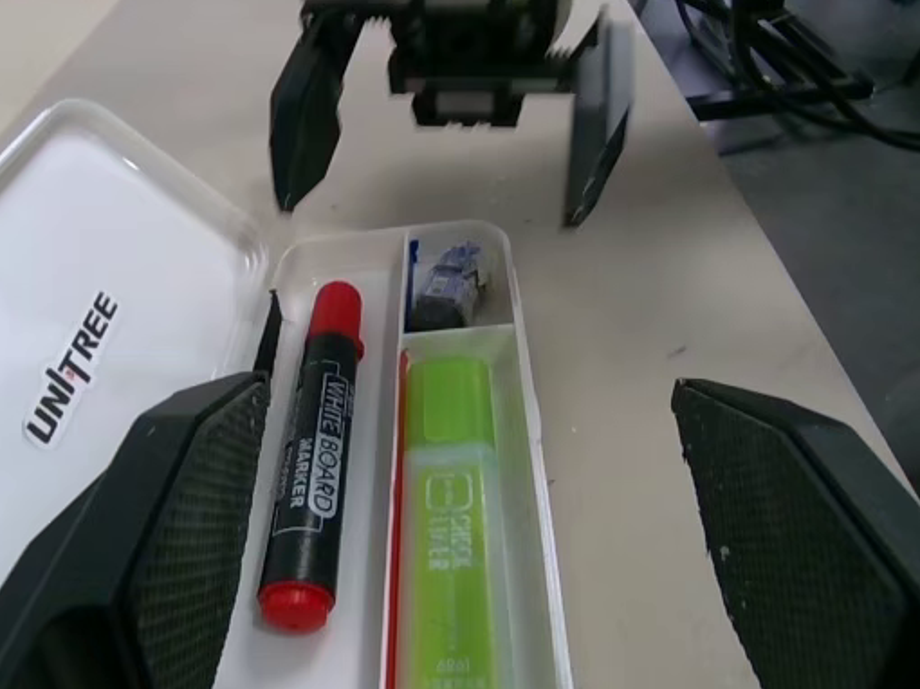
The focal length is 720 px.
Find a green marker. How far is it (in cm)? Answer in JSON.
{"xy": [455, 675], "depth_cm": 16.1}
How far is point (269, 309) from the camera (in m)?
0.261
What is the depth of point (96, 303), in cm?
20.3
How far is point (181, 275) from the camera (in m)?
0.236
